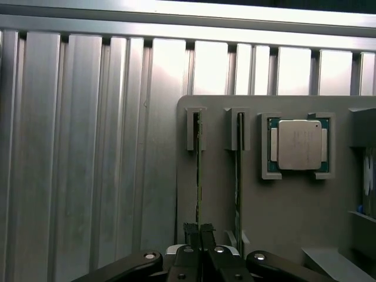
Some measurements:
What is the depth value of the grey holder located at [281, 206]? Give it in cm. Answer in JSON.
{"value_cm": 21.0}
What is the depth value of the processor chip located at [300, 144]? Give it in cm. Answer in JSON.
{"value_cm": 19.6}
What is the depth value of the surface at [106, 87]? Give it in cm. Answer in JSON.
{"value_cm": 21.8}
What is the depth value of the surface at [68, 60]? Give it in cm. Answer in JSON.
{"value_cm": 21.7}
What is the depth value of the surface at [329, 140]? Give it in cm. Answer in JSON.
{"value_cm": 19.9}
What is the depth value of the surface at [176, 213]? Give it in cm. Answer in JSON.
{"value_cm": 21.6}
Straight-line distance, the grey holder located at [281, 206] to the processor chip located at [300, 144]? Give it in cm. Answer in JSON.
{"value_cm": 5.8}
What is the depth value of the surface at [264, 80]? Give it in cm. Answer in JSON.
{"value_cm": 21.8}
